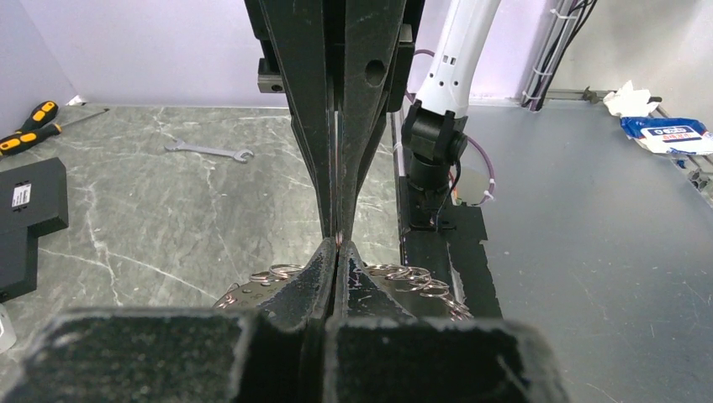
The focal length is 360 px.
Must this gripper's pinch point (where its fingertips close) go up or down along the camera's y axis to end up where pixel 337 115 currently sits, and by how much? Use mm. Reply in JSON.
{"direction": "up", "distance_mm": 52}

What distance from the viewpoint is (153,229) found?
0.538 metres

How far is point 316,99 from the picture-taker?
0.137 meters

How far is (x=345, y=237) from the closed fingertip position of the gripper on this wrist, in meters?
0.010

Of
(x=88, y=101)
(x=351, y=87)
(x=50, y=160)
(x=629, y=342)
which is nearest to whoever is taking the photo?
(x=351, y=87)

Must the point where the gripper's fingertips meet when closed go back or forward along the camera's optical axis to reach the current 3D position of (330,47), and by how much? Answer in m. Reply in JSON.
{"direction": "back", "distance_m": 0.018}

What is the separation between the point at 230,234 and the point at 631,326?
53.9 centimetres

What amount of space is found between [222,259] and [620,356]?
50.7 centimetres

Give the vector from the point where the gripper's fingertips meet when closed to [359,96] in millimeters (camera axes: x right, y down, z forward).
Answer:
(8, -58, -11)

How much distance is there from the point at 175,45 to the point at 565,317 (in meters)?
0.834

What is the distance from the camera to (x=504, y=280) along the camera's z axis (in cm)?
47.9

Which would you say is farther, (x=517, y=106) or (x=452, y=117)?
(x=517, y=106)

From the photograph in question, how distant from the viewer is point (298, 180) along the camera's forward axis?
61.3 cm

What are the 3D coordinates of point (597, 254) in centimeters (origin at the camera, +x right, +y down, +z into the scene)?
(34.3, 7.2, 51.0)

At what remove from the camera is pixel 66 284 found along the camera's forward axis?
1.551ft

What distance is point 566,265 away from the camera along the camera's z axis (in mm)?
496

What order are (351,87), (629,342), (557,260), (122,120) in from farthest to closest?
(122,120), (557,260), (629,342), (351,87)

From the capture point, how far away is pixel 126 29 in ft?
2.345

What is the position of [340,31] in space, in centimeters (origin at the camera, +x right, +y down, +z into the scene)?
(-0.6, -6.1, 12.8)

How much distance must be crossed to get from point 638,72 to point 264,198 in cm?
97.2

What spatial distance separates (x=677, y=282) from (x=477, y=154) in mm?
337

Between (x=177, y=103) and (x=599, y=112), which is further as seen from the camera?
(x=177, y=103)

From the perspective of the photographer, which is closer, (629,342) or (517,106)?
(629,342)

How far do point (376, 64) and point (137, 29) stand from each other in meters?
0.786

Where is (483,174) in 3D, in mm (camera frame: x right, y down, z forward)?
(221, -51, 623)

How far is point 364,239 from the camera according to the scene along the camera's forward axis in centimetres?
52.9

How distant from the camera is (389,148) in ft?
2.223
